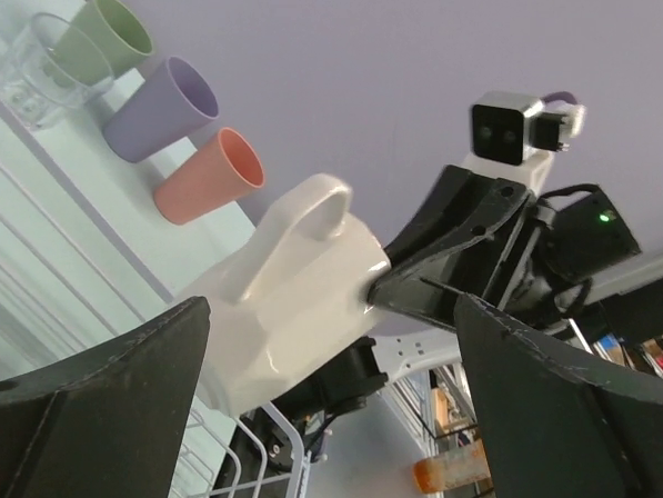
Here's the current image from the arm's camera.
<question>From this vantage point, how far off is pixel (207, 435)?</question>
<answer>~45.1 cm</answer>
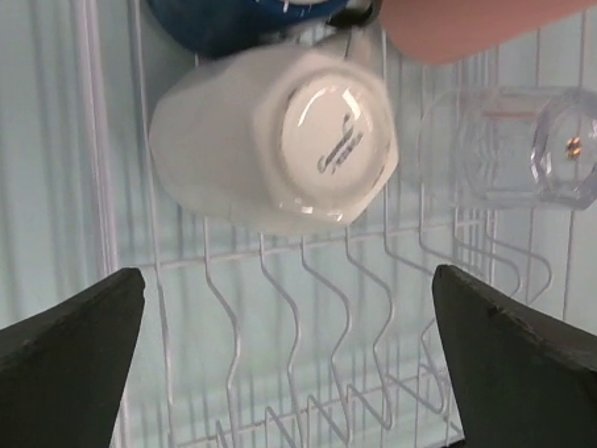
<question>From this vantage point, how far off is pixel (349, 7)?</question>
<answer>~26.6 cm</answer>
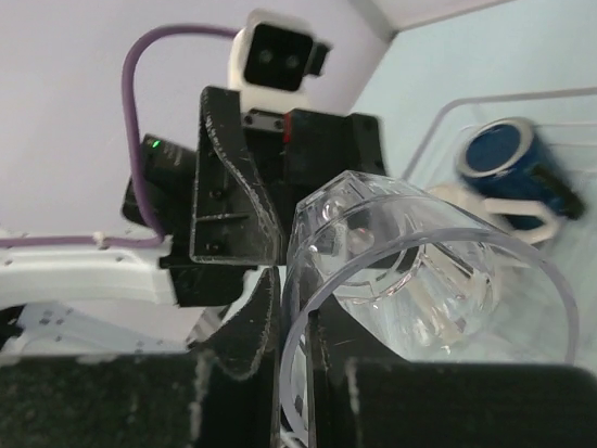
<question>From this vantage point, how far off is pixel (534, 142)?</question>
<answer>~38.0 cm</answer>
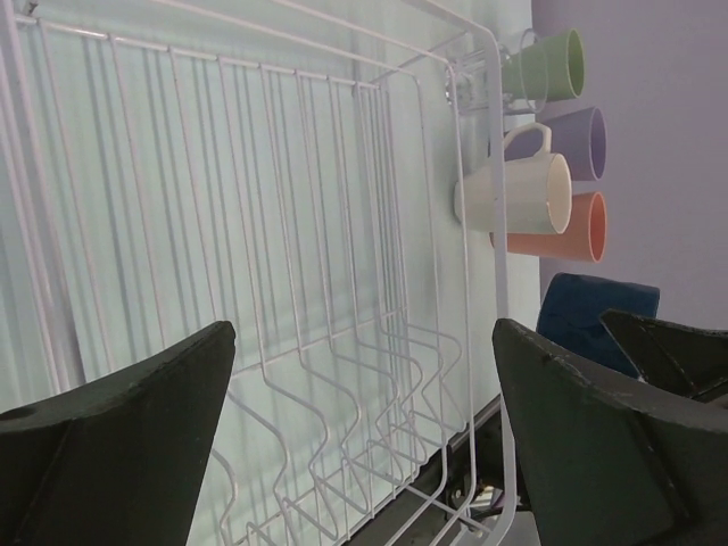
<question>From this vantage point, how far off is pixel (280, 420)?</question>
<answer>~32.8 cm</answer>
